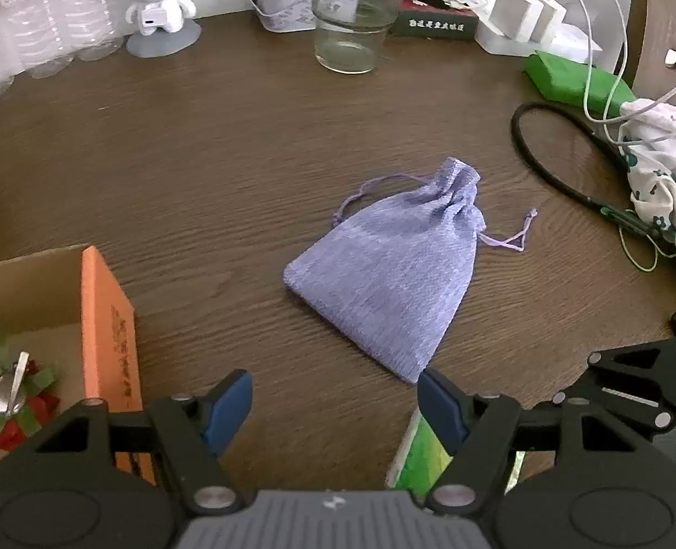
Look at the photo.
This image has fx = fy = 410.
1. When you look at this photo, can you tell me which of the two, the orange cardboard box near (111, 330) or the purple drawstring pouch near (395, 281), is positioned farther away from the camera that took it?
the purple drawstring pouch
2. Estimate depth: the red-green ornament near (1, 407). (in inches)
approximately 5.9 inches
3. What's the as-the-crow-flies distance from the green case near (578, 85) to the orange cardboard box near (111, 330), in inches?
approximately 19.2 inches
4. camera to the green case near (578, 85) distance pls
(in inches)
approximately 14.5 inches
